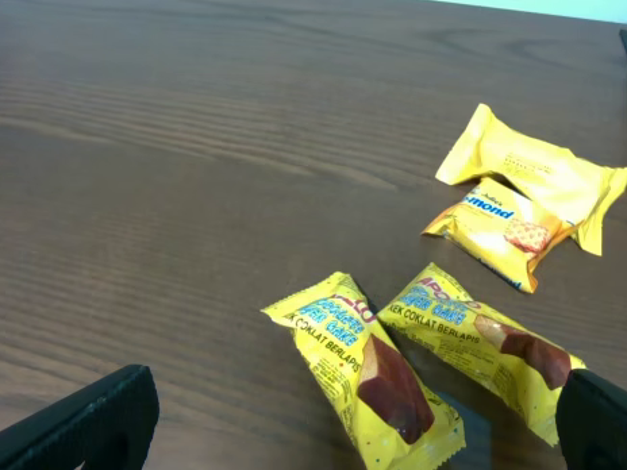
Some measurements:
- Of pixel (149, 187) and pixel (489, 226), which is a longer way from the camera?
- Pixel (149, 187) sits farther back.
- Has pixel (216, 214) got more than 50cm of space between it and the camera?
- no
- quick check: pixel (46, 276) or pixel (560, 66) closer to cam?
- Pixel (46, 276) is nearer.
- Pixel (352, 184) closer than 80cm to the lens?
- yes
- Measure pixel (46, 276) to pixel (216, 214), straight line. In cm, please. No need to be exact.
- Approximately 10cm.
